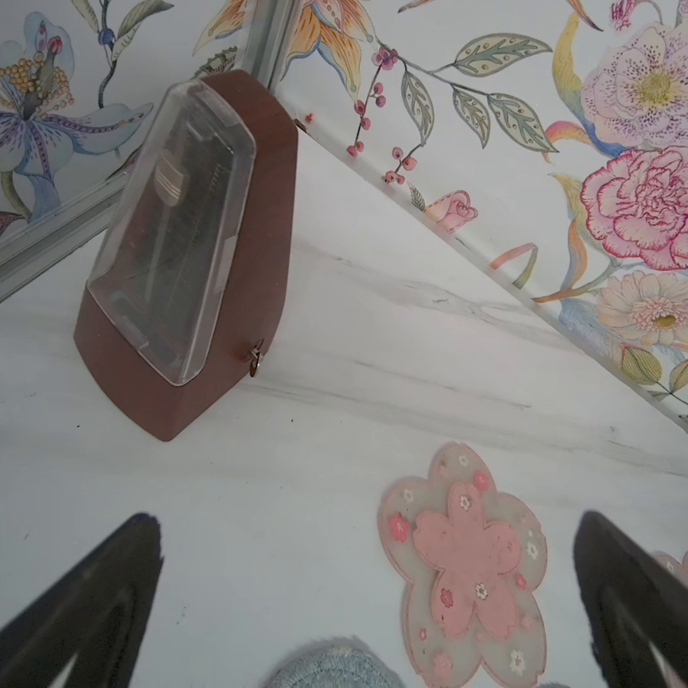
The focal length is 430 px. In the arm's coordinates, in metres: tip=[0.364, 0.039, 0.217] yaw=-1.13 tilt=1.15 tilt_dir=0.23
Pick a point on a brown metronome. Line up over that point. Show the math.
Brown metronome: pixel (186, 241)
Going straight down, the gripper lands at: (208, 602)
Error right in the image ≈ -0.056 m
Error up in the image ≈ 0.115 m
Image right, in the arm's axes = (cos(yaw), sin(yaw)) = (cos(-1.13), sin(-1.13)) = (0.427, -0.904)
Image up, in the arm's axes = (-sin(yaw), cos(yaw)) = (0.904, 0.427)
Move = error right * image right + error up * image up = -0.056 * (0.427, -0.904) + 0.115 * (0.904, 0.427) = (0.080, 0.100) m
Target = tip + move = (0.364, 0.039) + (0.080, 0.100) = (0.444, 0.139) m
Length of the move = sqrt(0.080^2 + 0.100^2) = 0.128 m
Lined up already (within 0.02 m)? 0.128 >= 0.02, so no
